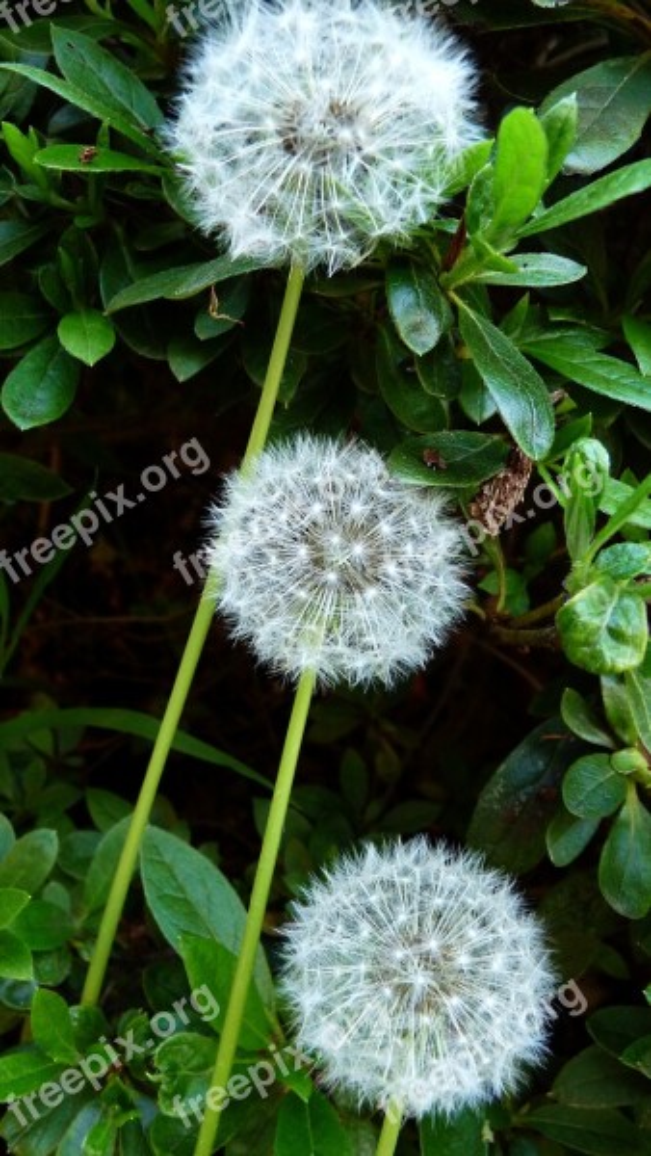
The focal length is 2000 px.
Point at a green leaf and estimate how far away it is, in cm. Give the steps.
Position in the image: (195, 898)
Edge pixels: (143, 839), (272, 1004)
Apparent span = √((272 - 143)² + (1004 - 839)²) = 209 px
Actual span ≈ 3.5 cm
Depth = focal length × actual span / apparent span = 2000 × 3.5 / 209 = 33.5 cm
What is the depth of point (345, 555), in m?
0.31
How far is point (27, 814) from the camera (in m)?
0.39
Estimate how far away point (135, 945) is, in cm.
37.5
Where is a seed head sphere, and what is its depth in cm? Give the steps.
Position in the image: (416, 979)
Edge pixels: (330, 869), (509, 1091)
Apparent span = √((509 - 330)² + (1091 - 869)²) = 285 px
Actual span ≈ 4.5 cm
Depth = focal length × actual span / apparent span = 2000 × 4.5 / 285 = 31.6 cm
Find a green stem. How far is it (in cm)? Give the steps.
Position in the image: (185, 667)
Edge pixels: (87, 1002), (301, 274)
Apparent span = √((301 - 87)² + (1002 - 274)²) = 759 px
Actual span ≈ 12.1 cm
Depth = focal length × actual span / apparent span = 2000 × 12.1 / 759 = 31.9 cm
